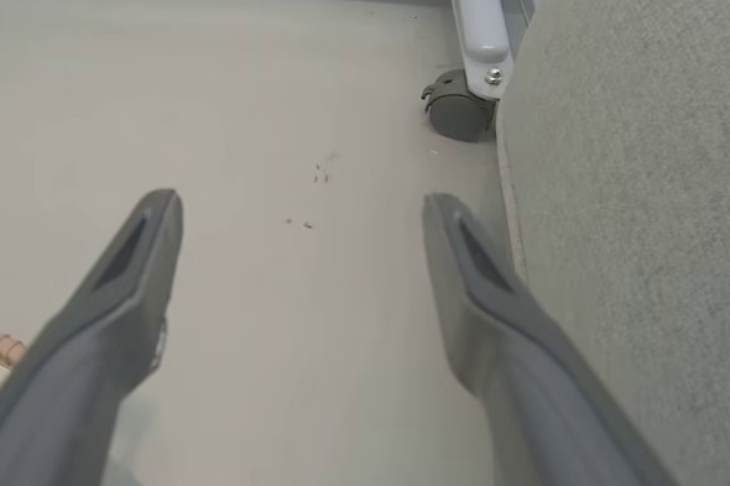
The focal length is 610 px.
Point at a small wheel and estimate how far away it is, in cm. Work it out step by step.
Position in the image: (458, 113)
Opposite edges: (433, 84), (483, 136)
Size in the image = √((483 − 433)² + (136 − 84)²) = 72 px
True size ≈ 6.2 cm
Depth = focal length × true size ÷ size in the image = 610 × 6.2 ÷ 72 = 52.5 cm
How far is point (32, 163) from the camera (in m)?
0.51
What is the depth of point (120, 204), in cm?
48.4
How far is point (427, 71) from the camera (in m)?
0.59
